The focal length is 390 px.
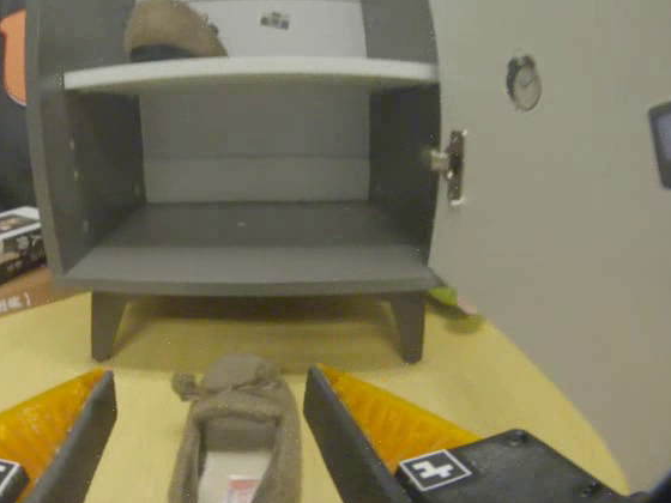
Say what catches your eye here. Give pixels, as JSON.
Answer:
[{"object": "open shoe cabinet", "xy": [249, 64]}, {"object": "cabinet door", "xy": [573, 183]}]

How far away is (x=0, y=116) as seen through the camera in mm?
556

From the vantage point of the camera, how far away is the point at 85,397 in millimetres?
105

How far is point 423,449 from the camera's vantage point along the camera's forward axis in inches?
3.81

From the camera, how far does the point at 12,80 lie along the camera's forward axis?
544mm

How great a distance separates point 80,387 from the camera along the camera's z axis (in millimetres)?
109
